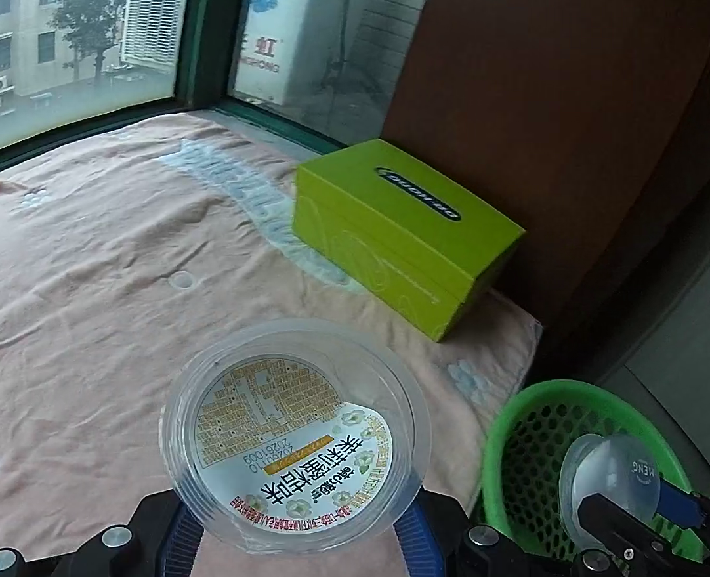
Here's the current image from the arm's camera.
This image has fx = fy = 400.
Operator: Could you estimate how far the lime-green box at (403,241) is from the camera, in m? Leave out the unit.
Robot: 0.359
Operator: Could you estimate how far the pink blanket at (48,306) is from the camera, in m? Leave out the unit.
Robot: 0.282
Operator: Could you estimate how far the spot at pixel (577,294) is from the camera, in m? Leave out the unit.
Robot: 0.448
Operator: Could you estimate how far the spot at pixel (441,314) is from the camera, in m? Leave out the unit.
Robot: 0.367
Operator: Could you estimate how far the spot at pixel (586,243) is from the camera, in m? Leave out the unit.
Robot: 0.407
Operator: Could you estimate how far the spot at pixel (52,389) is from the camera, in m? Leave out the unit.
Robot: 0.231
